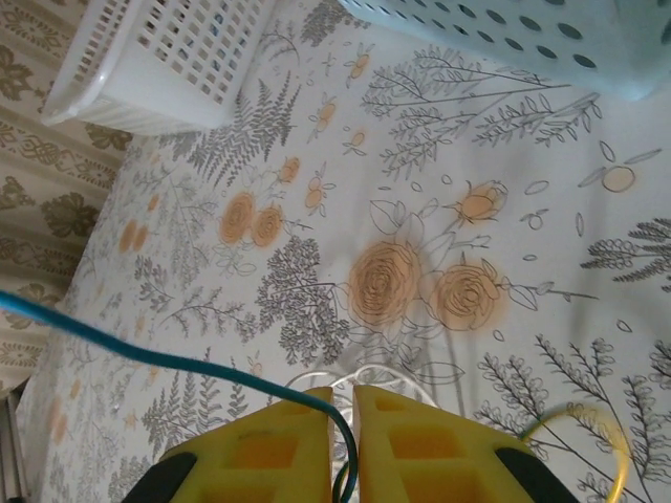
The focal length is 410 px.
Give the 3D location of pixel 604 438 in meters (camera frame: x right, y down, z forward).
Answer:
(0.075, 0.053, 0.115)

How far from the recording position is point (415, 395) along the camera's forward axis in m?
0.158

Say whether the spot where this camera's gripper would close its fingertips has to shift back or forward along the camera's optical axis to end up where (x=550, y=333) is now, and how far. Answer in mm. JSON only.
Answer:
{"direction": "forward", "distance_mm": 39}

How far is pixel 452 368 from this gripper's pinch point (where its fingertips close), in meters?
0.072

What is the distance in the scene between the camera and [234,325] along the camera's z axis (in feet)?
0.837

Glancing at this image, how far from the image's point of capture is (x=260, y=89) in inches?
13.22

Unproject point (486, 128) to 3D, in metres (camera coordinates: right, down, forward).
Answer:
(0.064, -0.053, 0.174)

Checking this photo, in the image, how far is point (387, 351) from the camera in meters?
0.173

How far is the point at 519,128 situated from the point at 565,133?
0.019 m

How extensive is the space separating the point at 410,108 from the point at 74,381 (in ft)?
1.389

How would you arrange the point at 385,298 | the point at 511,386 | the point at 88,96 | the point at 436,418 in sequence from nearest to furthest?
the point at 436,418 < the point at 511,386 < the point at 385,298 < the point at 88,96

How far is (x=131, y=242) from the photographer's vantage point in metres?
0.430

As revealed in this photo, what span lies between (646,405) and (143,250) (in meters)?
0.401

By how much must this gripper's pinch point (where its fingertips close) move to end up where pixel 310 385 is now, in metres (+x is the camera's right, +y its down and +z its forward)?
(-0.014, 0.029, 0.103)

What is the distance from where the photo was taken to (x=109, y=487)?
29.7cm

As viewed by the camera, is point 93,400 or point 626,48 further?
point 93,400

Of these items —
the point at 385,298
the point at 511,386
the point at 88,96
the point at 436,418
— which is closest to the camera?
the point at 436,418

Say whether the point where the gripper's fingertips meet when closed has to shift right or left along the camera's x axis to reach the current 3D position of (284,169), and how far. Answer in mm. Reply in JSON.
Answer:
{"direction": "left", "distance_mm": 37}

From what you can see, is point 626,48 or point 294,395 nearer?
point 294,395

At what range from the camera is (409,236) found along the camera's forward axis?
185mm

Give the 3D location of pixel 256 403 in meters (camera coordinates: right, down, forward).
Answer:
(-0.044, 0.082, 0.218)

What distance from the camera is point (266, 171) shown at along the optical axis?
28.7 cm

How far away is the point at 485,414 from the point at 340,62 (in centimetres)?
22.7

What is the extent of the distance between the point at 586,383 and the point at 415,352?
61mm

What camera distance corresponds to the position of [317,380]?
0.638 feet

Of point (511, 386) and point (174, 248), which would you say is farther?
point (174, 248)

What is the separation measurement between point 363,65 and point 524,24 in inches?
5.21
